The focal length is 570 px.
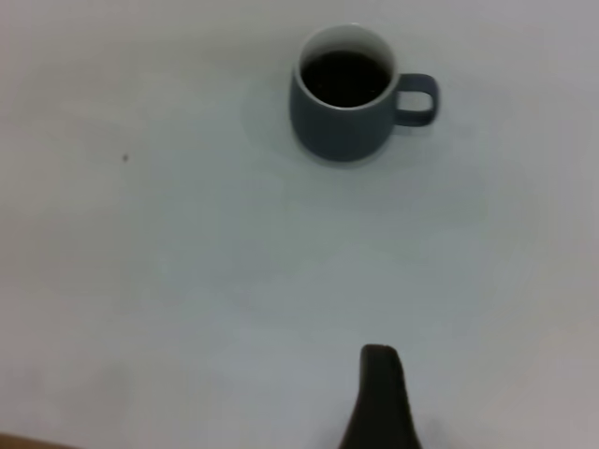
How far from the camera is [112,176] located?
1.641 feet

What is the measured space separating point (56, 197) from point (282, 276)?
0.206 meters

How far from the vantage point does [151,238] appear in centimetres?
48.1

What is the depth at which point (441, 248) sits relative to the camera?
484 mm

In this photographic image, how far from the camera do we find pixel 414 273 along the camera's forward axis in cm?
47.6

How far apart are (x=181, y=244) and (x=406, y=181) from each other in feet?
0.670

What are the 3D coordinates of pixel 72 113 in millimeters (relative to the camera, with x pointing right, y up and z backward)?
(-200, 105, -519)

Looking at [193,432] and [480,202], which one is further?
[480,202]

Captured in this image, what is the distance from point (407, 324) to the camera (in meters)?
0.461

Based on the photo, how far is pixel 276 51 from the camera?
54.8cm

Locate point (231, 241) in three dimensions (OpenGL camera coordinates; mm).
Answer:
(-53, -11, -481)

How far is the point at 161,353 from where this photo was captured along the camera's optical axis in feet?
1.471

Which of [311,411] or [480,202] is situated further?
[480,202]

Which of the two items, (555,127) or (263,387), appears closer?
(263,387)

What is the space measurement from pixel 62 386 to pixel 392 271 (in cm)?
27.5

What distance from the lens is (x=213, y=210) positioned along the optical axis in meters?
0.491

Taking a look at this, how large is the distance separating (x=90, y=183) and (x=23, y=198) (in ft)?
0.185

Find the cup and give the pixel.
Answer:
(342, 107)
